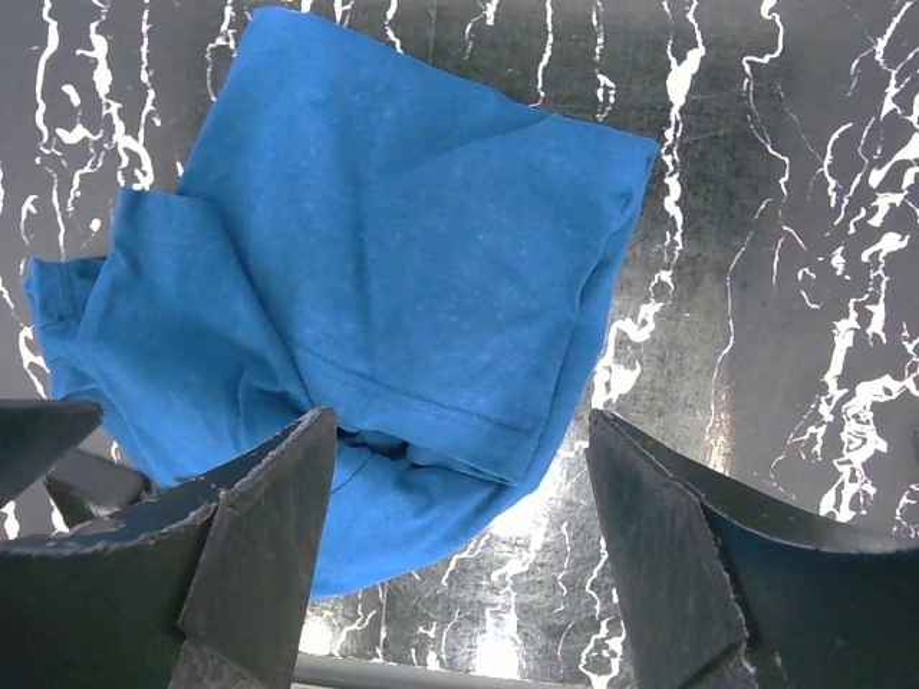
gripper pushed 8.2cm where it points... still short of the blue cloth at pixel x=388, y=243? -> yes
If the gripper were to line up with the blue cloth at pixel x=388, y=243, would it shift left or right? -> left
